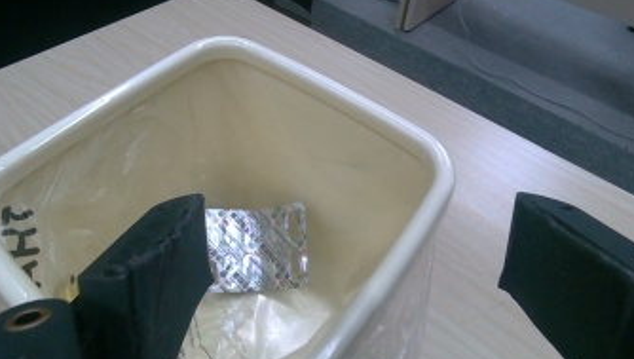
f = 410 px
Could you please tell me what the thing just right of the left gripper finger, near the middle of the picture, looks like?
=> A shiny silver, foil-like packet
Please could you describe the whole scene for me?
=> Two dark gripper fingers reach over a cream-coloured bin standing on a light wood-grain surface. Inside the bin are a shiny silver patterned packet and some clear or whitish plastic, and there is dark handwriting on its left side. Grey flooring and a thin cable are visible in the background.
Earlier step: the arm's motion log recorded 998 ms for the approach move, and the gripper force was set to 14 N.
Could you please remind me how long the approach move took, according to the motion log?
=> 998 ms
Can you tell how far the point at (270,263) is from the camera?
=> about 28.4 cm
Checking: how far is the silver blister pack located at (255,247) from my camera right now?
=> about 29.1 cm
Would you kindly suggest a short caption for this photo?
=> Robot gripper over a cream bin
